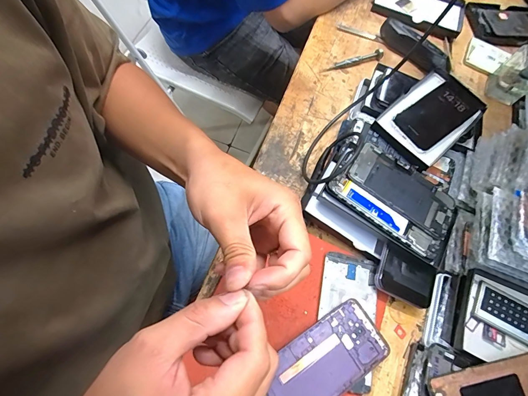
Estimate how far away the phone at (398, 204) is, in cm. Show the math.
Opposite edges: (333, 180), (440, 259)
Physical size across the view ≈ 17.5 cm
Apparent size = √((440 − 333)² + (259 − 180)²) = 133 px
Focal length ≈ 320 px
Distance from the camera = focal length × physical size / apparent size = 320 × 17.5 / 133 = 42.1 cm
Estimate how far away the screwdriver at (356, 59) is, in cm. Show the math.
Opposite edges: (322, 71), (383, 51)
Physical size across the view ≈ 11.5 cm
Apparent size = √((383 − 322)² + (71 − 51)²) = 64 px
Distance from the camera = focal length × physical size / apparent size = 320 × 11.5 / 64 = 57.5 cm
